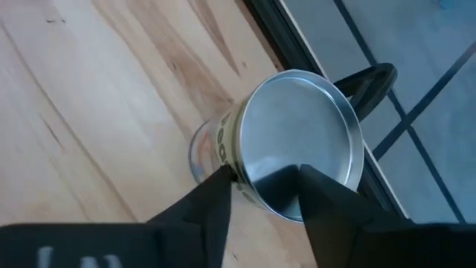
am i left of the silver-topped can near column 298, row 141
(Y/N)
Y

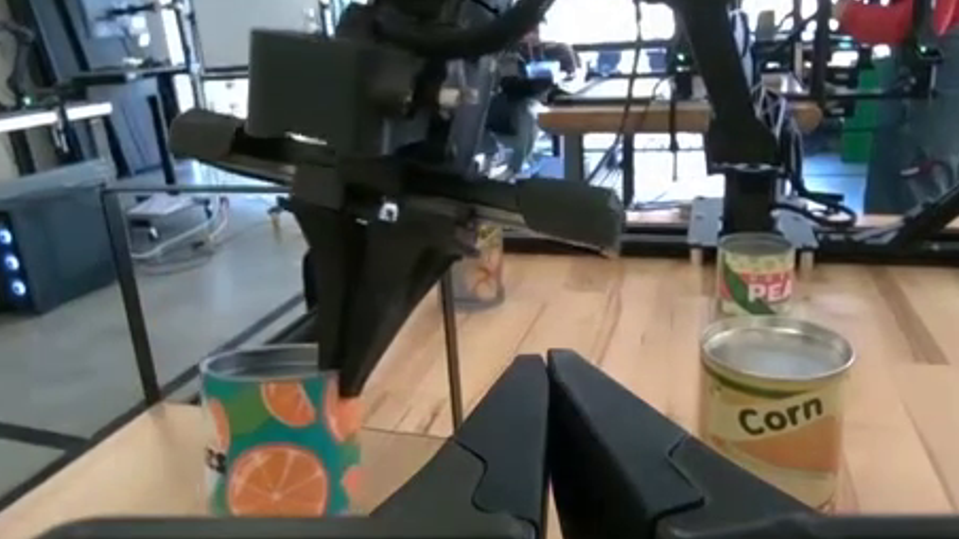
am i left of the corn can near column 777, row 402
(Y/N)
Y

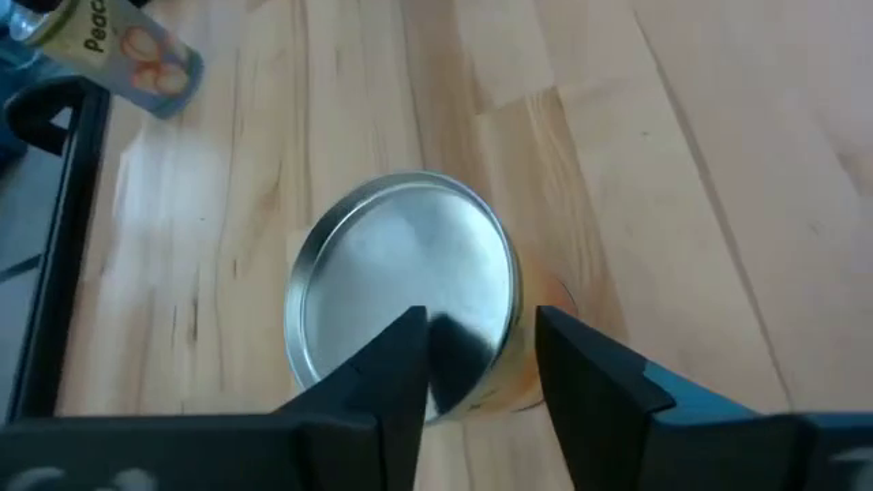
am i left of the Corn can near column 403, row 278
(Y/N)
N

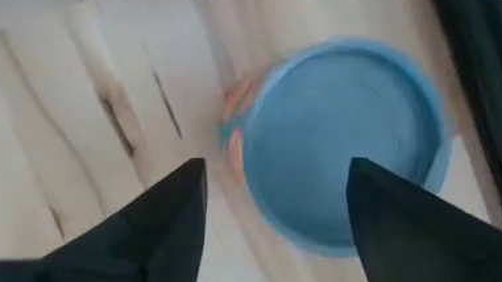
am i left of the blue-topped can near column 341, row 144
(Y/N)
Y

